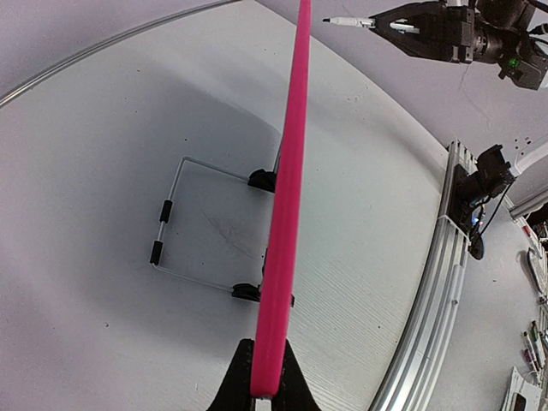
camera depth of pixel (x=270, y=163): 0.437 metres.
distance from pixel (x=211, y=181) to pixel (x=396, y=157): 0.396 metres.
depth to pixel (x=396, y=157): 0.567 metres.
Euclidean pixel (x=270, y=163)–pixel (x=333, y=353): 0.284 metres.
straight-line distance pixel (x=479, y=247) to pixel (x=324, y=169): 0.423 metres.
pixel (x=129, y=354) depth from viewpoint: 0.257 metres.
